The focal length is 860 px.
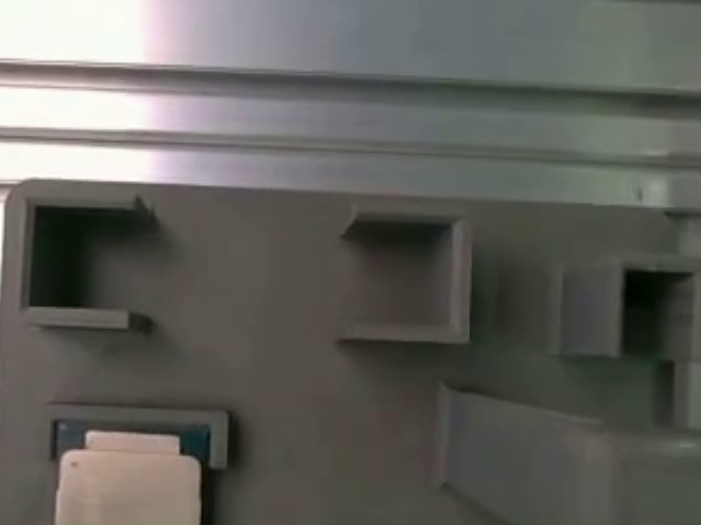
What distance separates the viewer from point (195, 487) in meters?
0.25

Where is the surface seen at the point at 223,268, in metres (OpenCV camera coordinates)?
(-0.041, 0.002, 0.274)

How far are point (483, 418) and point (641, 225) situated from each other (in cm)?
10.0

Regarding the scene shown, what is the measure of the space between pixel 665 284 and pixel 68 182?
187 mm

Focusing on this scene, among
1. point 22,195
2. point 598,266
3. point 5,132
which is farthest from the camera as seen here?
point 5,132

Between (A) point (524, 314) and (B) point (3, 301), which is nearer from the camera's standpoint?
(B) point (3, 301)

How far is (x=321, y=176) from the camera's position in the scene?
287 mm

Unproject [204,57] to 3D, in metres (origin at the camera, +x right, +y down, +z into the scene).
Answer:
(-0.049, -0.068, 0.285)

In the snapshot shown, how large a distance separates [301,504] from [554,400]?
88 mm

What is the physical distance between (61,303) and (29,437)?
4.4 cm

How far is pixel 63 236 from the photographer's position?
260 mm

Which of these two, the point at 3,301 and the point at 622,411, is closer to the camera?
the point at 3,301

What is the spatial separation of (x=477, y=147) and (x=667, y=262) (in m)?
0.07

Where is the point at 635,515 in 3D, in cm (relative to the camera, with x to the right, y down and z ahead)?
(4.5, 4.0, 13.9)

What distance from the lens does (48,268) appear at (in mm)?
246

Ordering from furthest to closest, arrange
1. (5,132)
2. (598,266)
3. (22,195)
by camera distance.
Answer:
(5,132) → (598,266) → (22,195)

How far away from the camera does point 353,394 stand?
0.28 metres

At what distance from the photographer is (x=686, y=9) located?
0.31 m

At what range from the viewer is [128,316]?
232mm

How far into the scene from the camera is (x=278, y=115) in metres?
0.29

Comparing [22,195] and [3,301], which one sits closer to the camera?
[22,195]

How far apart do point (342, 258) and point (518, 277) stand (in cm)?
5.7

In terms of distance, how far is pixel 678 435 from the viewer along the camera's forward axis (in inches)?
5.74
